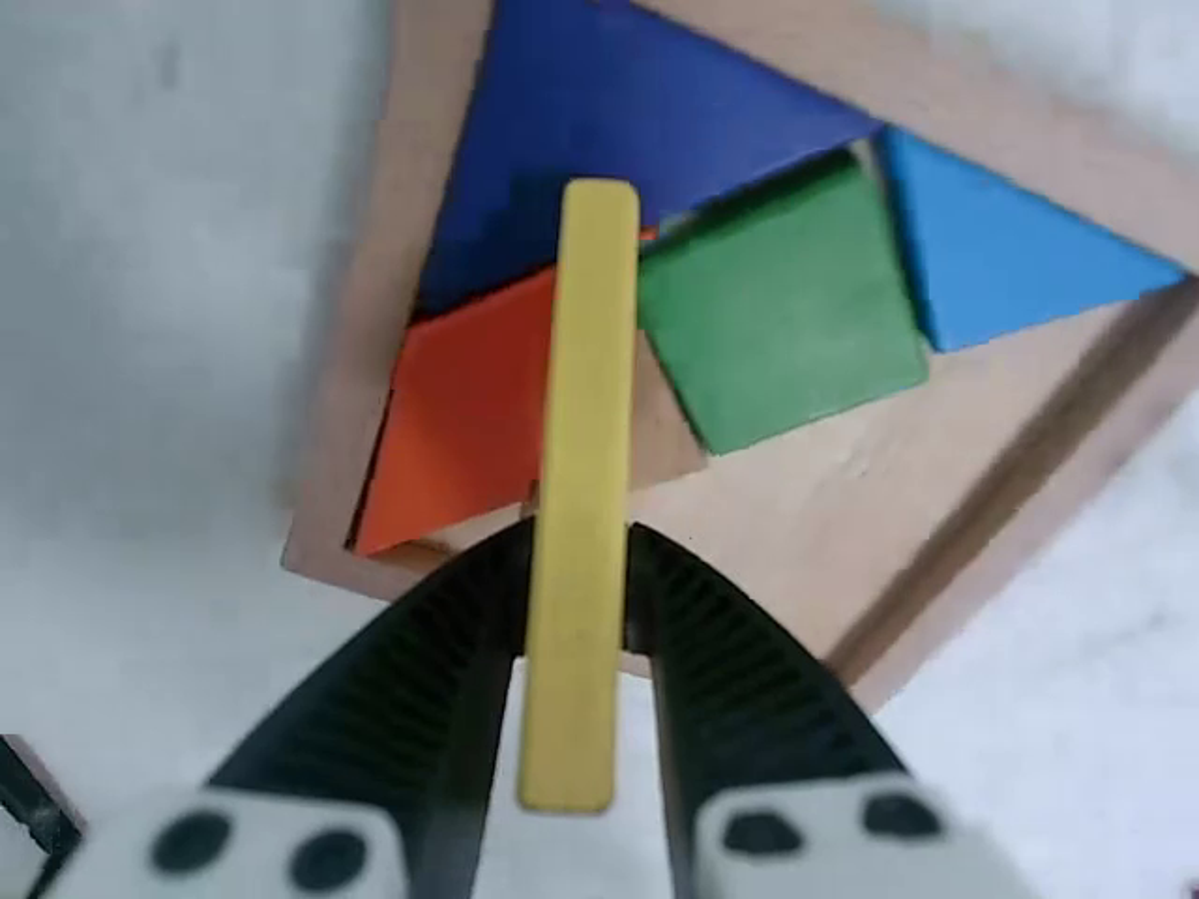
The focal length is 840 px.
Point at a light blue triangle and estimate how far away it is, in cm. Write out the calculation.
Location: (993, 244)
Edge pixels: (963, 347), (1036, 197)
Size in pixels = sqrt((1036 - 963)**2 + (347 - 197)**2) = 167 px
Physical size ~ 2.2 cm
Distance from the camera = focal length * physical size / size in pixels = 840 * 2.2 / 167 = 11.1 cm
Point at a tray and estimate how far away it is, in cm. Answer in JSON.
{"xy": [881, 506], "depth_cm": 14.8}
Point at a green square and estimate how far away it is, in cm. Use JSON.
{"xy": [778, 319], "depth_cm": 11.8}
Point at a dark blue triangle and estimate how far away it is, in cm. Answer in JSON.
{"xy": [619, 132], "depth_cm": 10.6}
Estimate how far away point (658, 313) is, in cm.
11.8
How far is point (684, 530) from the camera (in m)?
0.151
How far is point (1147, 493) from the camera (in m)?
0.147
